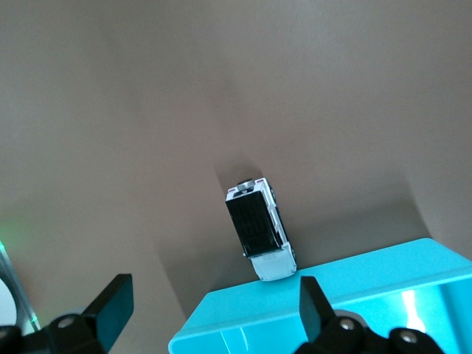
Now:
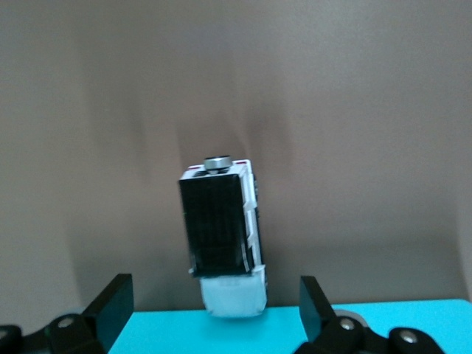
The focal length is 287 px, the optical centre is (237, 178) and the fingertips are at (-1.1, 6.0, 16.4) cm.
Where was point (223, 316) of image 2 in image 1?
[270, 280]
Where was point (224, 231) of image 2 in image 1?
[259, 226]
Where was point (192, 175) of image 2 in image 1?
[232, 196]
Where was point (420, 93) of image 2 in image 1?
[365, 111]
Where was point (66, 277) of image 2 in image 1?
[162, 277]
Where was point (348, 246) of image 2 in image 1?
[342, 218]
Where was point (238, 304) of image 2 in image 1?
[278, 270]
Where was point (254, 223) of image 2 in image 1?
[276, 217]
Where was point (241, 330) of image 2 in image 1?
[284, 286]
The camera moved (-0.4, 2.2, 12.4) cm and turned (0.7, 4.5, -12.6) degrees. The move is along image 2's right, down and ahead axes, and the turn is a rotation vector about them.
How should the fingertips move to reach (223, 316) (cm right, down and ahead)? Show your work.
Same point in image 1: (270, 280)
Lens distortion: small
Without the rotation = (270, 280) rotated by (-0.7, -4.5, 12.6) degrees = (224, 286)
Disparity in y = 286 - 316 = -30 px
Pixels from centre = 286 - 178 = 108 px
Depth = (focal length × move down - pixels from centre × move ahead) / disparity = (287 × 2.2 - 108 × 12.4) / (-30) = (631.4 - 1339.2) / (-30) = -707.8 / (-30) = 23.6 cm
Right of the camera ≈ -1.2 cm
Down from the camera ≈ 11.5 cm
From the fingertips = (right, down, depth) - fingertips = (-1.2, 11.5, 23.6) - (-1.1, 6.0, 16.4) = (-0.1, 5.5, 7.2) cm
Between the fingers? no
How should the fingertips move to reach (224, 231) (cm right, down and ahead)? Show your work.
Same point in image 1: (259, 226)
Lens distortion: small
Without the rotation = (259, 226) rotated by (-0.7, -4.5, 12.6) degrees = (225, 231)
Disparity in x = 225 - 224 = 1 px, too small to triangulate
Estimated depth ≈ 19.9 cm
Right of the camera = (x - centre x) × depth / focal length = (224 - 237) × 19.9 / 287 = -0.9 cm
Down from the camera = (y - centre y) × depth / focal length = (231 - 178) × 19.9 / 287 = 3.7 cm
From the fingertips = (right, down, depth) - fingertips = (-0.9, 3.7, 19.9) - (-1.1, 6.0, 16.4) = (0.2, -2.3, 3.5) cm
Between the fingers? no
